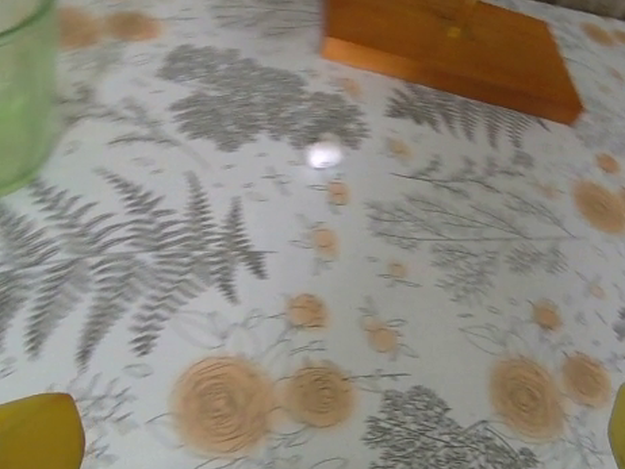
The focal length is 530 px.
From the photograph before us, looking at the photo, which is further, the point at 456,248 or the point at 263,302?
the point at 456,248

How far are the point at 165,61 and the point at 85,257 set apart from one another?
143 millimetres

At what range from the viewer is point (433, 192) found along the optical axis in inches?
12.61

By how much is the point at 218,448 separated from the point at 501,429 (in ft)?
0.427

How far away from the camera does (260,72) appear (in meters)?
0.339

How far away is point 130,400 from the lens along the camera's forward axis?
0.678 ft

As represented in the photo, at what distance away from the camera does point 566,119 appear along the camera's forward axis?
40.5 centimetres

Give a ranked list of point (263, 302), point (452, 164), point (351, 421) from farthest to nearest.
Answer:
point (452, 164), point (263, 302), point (351, 421)

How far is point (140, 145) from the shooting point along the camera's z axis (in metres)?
0.278

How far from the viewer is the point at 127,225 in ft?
0.818

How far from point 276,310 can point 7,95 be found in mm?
137

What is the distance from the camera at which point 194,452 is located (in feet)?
0.664

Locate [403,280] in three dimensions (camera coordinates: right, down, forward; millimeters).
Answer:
(48, 24, 276)

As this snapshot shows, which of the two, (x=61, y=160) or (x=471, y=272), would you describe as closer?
(x=61, y=160)

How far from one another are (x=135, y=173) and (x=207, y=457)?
141mm

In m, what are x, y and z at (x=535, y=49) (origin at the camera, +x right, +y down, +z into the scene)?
(0.187, -0.156, 0.429)

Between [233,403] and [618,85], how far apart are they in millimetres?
461

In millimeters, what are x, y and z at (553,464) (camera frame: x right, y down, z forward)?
(112, 107, 240)

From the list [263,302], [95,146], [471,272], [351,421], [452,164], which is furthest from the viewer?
[452,164]

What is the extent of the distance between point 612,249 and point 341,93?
0.678ft

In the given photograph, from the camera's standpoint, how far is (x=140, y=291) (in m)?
0.233

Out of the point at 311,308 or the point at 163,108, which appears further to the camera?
the point at 163,108

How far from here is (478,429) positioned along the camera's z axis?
0.788 feet
